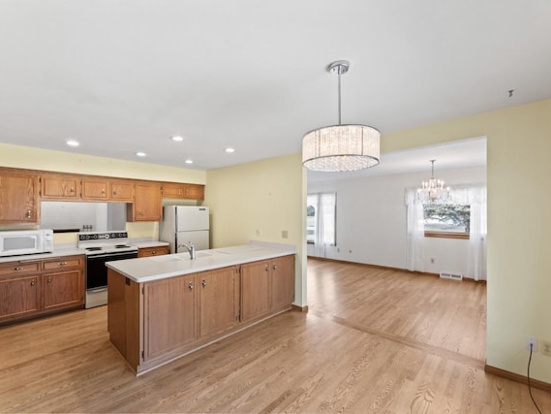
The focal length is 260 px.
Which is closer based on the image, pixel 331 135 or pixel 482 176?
pixel 331 135

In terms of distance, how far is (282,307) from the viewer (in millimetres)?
3822

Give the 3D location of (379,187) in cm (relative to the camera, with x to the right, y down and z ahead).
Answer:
(267, -50, 692)

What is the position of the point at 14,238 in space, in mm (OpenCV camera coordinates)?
(-3439, 421, 3372)

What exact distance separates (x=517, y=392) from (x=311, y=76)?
9.74 feet

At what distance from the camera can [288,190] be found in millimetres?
4085

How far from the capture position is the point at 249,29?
52.4 inches

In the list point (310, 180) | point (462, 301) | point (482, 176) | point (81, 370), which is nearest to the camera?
point (81, 370)

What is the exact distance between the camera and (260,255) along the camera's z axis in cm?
357

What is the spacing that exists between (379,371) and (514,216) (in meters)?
1.82

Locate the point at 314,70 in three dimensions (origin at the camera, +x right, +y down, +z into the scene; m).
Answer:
(0.25, -0.88, 1.71)

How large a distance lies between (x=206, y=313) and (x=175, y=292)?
0.49m

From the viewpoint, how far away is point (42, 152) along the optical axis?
3.71 metres

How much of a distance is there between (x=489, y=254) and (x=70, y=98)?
389 centimetres

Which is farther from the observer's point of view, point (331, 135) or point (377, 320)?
point (377, 320)

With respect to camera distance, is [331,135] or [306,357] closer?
[331,135]

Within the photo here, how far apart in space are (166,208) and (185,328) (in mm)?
2900

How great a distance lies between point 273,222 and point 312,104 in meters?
2.34

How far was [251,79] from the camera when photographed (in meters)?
1.82

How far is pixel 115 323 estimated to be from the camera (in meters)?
2.71

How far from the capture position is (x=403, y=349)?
2.86 metres

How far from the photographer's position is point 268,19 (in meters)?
1.27

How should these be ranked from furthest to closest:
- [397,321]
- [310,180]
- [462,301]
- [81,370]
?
1. [310,180]
2. [462,301]
3. [397,321]
4. [81,370]
